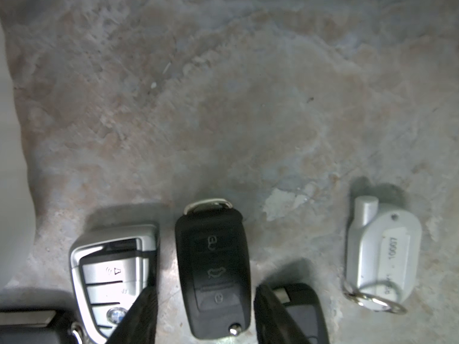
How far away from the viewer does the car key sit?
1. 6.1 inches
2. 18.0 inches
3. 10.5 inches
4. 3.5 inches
4.

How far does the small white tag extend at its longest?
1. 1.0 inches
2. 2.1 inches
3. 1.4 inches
2.

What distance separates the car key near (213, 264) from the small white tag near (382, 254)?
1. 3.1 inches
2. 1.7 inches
1.

